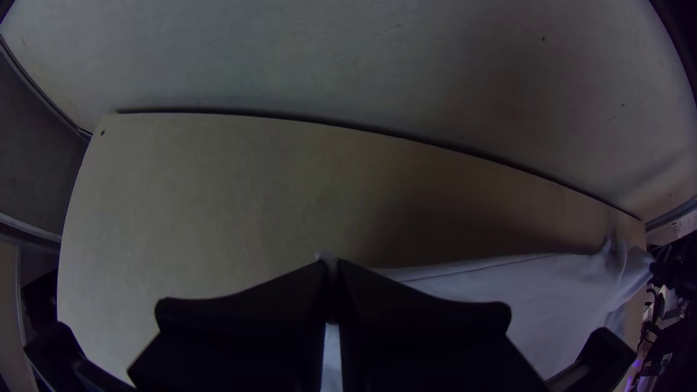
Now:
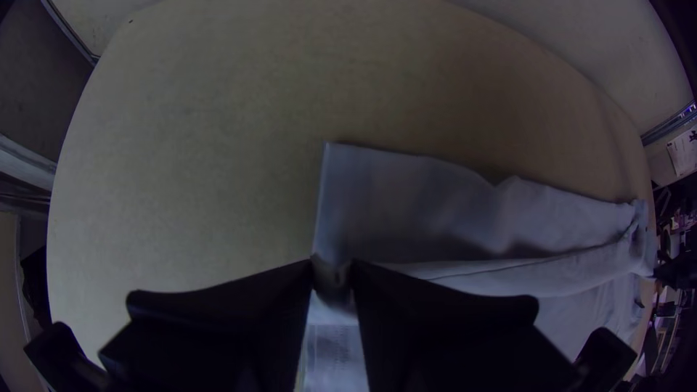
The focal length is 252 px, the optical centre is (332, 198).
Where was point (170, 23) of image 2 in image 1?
[136, 167]
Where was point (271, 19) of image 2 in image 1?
[235, 209]
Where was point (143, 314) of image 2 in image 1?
on the gripper
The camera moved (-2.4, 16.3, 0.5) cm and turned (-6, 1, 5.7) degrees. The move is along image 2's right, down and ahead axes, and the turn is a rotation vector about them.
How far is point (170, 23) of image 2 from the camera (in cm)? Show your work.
Match in image 1: (136, 167)
Lens distortion: too large to triangulate
Depth by eye: about 18.2 cm
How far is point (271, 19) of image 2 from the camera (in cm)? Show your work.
Match in image 1: (235, 209)
Lens distortion: too large to triangulate
Depth by eye: about 18.5 cm
